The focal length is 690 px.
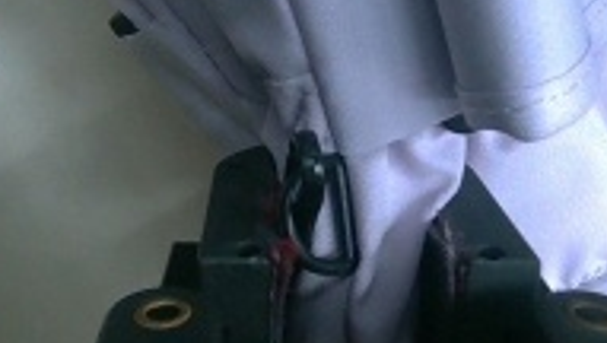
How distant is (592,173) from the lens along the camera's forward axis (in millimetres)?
104

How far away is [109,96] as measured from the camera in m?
0.178

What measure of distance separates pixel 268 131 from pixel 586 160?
48mm

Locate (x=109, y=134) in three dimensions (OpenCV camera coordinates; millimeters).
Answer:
(-50, -9, 176)

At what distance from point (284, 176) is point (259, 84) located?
0.014 metres

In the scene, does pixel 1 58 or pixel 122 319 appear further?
pixel 1 58

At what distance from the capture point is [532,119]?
73 millimetres

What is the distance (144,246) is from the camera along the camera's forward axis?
0.567 feet

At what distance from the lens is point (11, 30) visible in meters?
0.172

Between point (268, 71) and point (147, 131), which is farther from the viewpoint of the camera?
point (147, 131)

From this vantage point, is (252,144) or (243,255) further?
(252,144)

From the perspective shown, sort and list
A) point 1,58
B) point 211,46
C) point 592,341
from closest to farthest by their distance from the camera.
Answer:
point 592,341, point 211,46, point 1,58

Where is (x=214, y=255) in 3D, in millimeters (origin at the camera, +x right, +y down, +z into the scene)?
(-10, 9, 75)

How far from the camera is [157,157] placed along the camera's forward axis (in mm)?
179

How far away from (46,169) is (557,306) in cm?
13.2

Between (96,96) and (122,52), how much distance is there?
14 mm

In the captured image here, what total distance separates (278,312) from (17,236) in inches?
4.16

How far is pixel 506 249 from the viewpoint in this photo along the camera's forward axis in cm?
7.8

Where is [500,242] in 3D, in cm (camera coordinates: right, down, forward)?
(2.2, 0.8, 7.9)

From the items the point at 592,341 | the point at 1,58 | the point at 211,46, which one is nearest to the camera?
the point at 592,341

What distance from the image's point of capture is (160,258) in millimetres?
174

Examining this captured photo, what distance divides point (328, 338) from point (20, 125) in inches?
4.52

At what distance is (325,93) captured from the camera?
0.266ft
